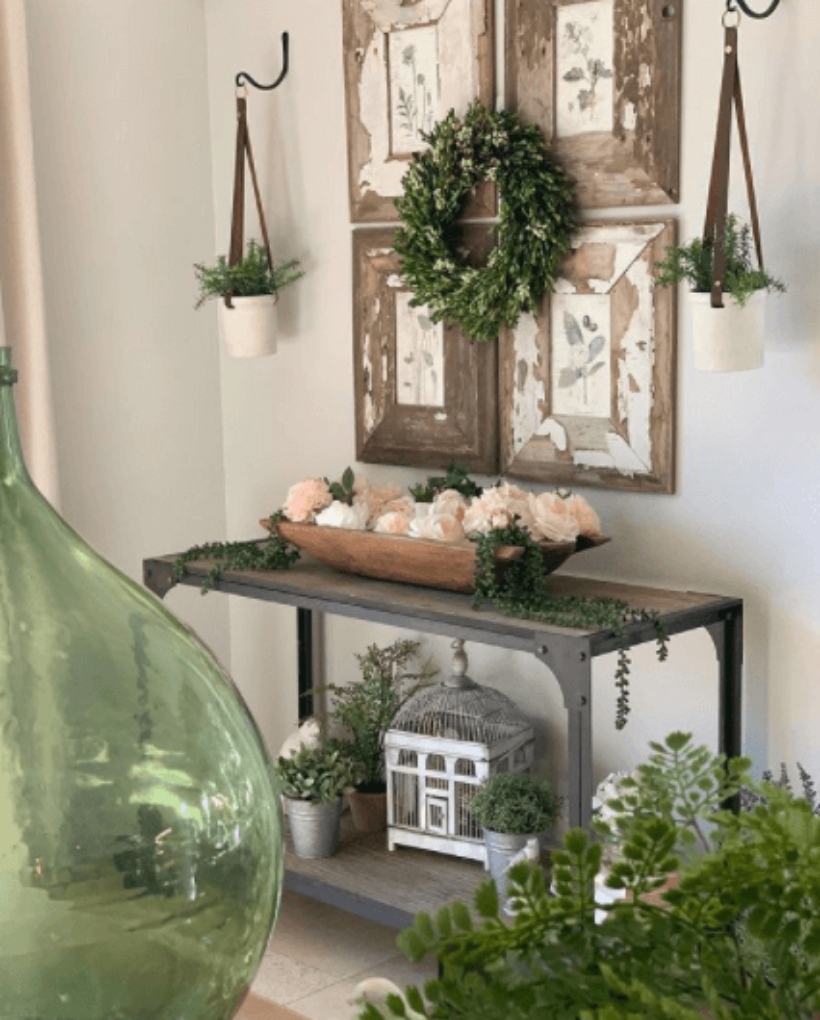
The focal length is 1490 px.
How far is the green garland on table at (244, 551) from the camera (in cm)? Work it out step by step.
Edges: (175, 582), (285, 540)
Physical size ≈ 24.8 cm
Size in pixels = sqrt((285 - 175)^2 + (582 - 540)^2) = 118 px
Depth = focal length * physical size / size in pixels = 1490 * 24.8 / 118 = 313.2 cm
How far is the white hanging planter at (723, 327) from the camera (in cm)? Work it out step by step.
Edges: (725, 293), (725, 372)
Physical size ≈ 13.7 cm
Size in pixels = 372 - 293 = 79 px
Depth = focal length * physical size / size in pixels = 1490 * 13.7 / 79 = 258.4 cm
